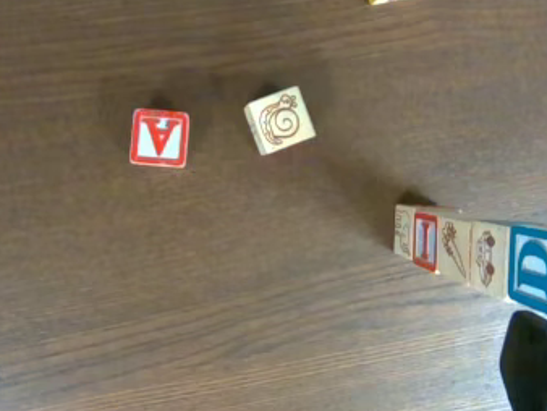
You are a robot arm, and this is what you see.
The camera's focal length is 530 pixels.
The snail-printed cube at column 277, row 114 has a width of 33 mm.
